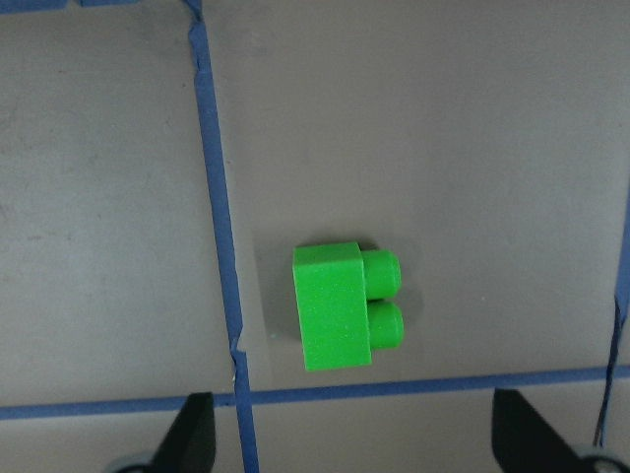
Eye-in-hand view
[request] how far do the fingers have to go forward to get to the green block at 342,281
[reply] 0.084 m
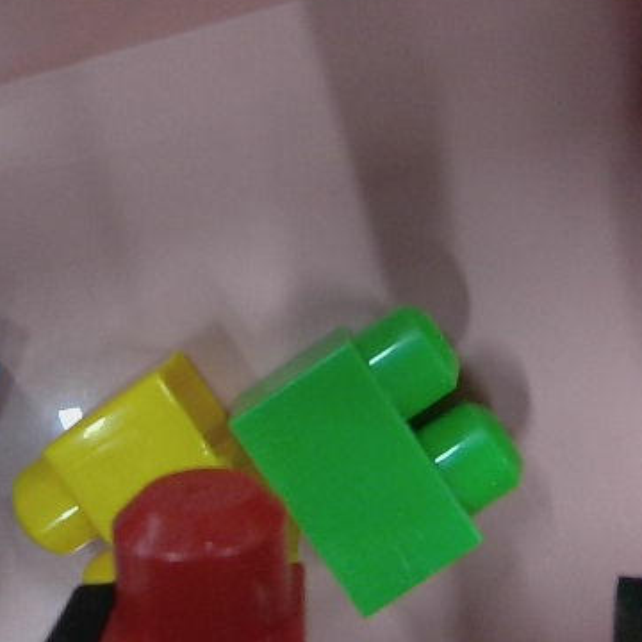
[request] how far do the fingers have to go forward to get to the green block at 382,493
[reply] 0.053 m
